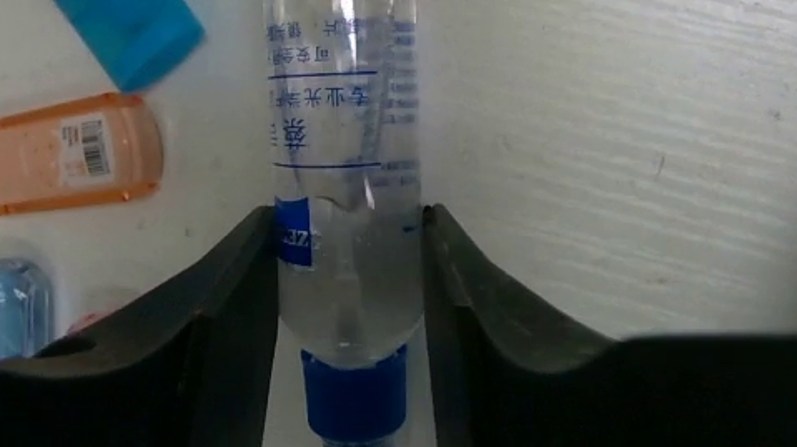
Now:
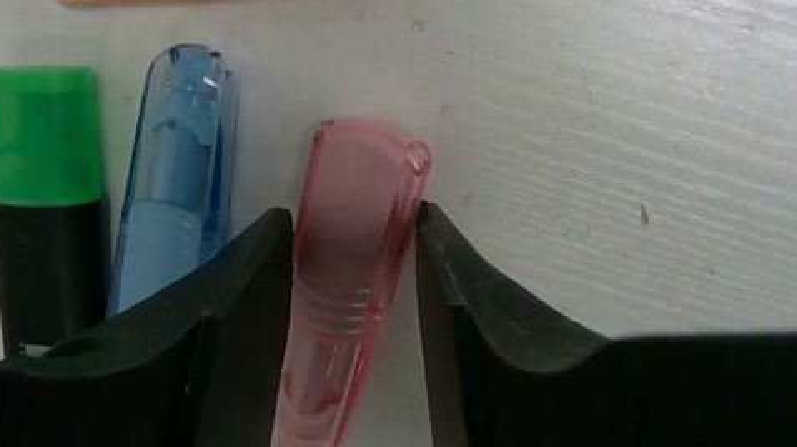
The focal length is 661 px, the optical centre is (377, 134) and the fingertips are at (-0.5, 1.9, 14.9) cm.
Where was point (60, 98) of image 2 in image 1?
out of view
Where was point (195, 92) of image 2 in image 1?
[6, 305]
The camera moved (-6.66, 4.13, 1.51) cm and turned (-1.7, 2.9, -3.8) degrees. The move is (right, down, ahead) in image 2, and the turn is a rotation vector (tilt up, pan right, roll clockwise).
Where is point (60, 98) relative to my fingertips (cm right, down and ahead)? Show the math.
Match in image 1: out of view, so can't triangulate
Estimated depth: about 15.0 cm
Right of the camera = (x - centre x) * depth / focal length = (60 - 377) * 15.0 / 661 = -7.2 cm
Down from the camera = (y - centre y) * depth / focal length = (98 - 134) * 15.0 / 661 = -0.8 cm
Offset = (right, down, depth) - fingertips = (-7.2, -0.8, 15.0) - (-0.5, 1.9, 14.9) = (-6.7, -2.7, 0.1) cm
Between the fingers? no
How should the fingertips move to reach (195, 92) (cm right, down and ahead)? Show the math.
Match in image 1: (6, 305)
Lens distortion: small
Without the rotation = (6, 305) rotated by (1.7, -2.9, 3.8) degrees = (-47, 263)
Parallax in x = -47 - 195 = -242 px
Pixels from centre = -47 - 377 = -424 px
Depth = (focal length * move right - pixels from centre * move ahead) / parallax = (661 * (-6.66) - (-424) * 1.51) / (-242) = (-4402.26 - (-640.24)) / (-242) = -3762.02 / (-242) = 15.5 cm
Right of the camera = (x - centre x) * depth / focal length = (195 - 377) * 15.5 / 661 = -4.3 cm
Down from the camera = (y - centre y) * depth / focal length = (92 - 134) * 15.5 / 661 = -1.0 cm
Offset = (right, down, depth) - fingertips = (-4.3, -1.0, 15.5) - (-0.5, 1.9, 14.9) = (-3.8, -2.9, 0.6) cm
Between the fingers? no
